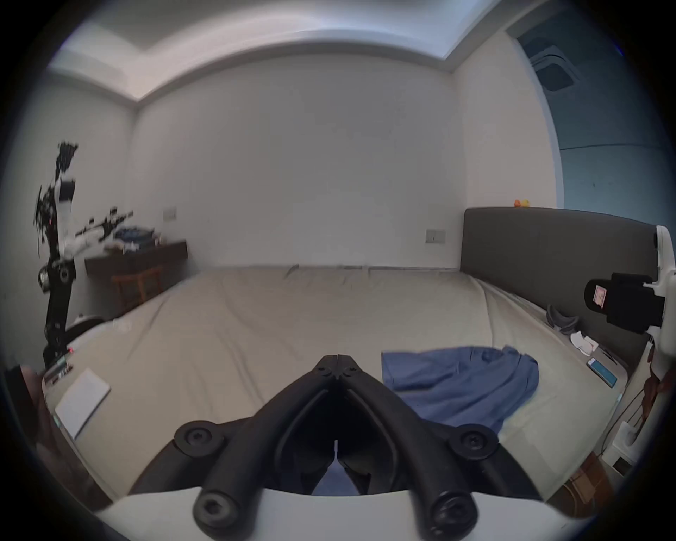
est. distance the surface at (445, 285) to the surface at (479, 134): 47.4 inches.
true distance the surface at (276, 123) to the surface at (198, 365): 60.3 inches.
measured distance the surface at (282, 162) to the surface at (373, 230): 32.3 inches.
